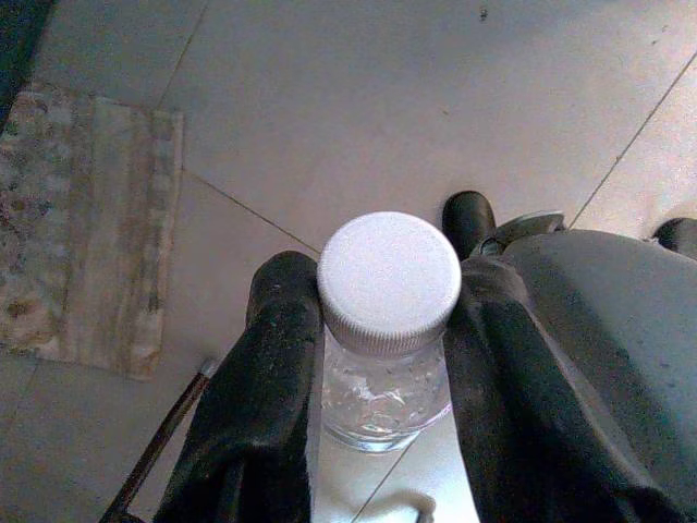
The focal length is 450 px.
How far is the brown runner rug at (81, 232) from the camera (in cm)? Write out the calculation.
Actual span ≈ 43.2 cm
Endpoints: (66, 361), (97, 97)
Apparent span = sqrt((97 - 66)^2 + (361 - 97)^2) = 266 px
Distance from the camera = focal length * actual span / apparent span = 450 * 43.2 / 266 = 73.1 cm
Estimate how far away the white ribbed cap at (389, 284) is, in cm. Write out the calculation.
Actual span ≈ 2.8 cm
Endpoints: (389, 213), (389, 356)
Apparent span = 356 - 213 = 143 px
Distance from the camera = focal length * actual span / apparent span = 450 * 2.8 / 143 = 8.8 cm
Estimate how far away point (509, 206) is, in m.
0.625
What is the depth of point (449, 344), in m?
0.091
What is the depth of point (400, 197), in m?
0.640
